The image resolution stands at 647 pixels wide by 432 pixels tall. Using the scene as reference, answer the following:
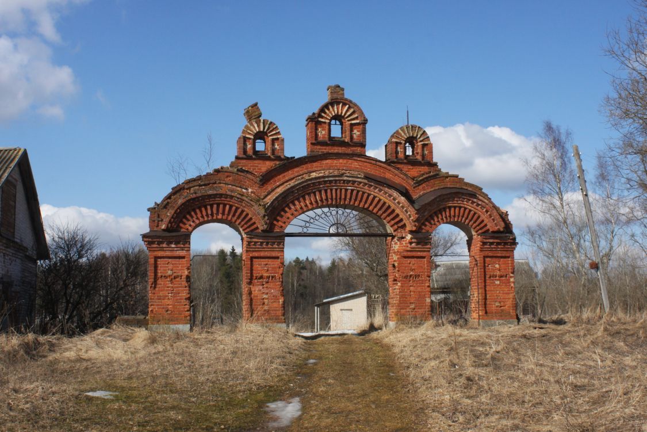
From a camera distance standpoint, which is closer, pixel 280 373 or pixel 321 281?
pixel 280 373

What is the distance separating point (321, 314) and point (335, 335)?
31.6 metres

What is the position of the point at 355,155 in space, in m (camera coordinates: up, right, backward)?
(1.69, 0.90, -16.25)

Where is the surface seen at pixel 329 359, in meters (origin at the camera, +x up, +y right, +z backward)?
(-3.06, 0.12, -12.37)

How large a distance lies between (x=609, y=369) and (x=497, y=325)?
6884 mm

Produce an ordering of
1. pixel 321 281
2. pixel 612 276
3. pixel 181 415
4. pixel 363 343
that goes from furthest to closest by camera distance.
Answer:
pixel 321 281
pixel 612 276
pixel 363 343
pixel 181 415

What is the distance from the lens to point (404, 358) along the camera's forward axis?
11.7 meters

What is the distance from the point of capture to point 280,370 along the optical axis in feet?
35.1

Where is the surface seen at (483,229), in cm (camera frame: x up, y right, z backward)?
(-39, 449, -1633)

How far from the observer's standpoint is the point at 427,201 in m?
15.9

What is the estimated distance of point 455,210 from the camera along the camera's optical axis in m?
16.3

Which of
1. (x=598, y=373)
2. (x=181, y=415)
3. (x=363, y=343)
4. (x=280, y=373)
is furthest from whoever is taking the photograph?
(x=363, y=343)

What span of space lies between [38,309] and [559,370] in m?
18.9

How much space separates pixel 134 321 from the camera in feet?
49.6

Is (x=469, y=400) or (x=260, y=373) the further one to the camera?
(x=260, y=373)

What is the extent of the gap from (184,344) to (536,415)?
26.3 feet

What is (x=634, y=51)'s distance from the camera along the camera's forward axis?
14594 millimetres

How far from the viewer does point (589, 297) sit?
27859 mm

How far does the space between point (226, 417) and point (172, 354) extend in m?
4.56

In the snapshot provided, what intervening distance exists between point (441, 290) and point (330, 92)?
2405cm

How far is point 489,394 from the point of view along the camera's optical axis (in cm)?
770

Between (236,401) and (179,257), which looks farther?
(179,257)

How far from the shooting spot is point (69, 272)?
20.9 metres
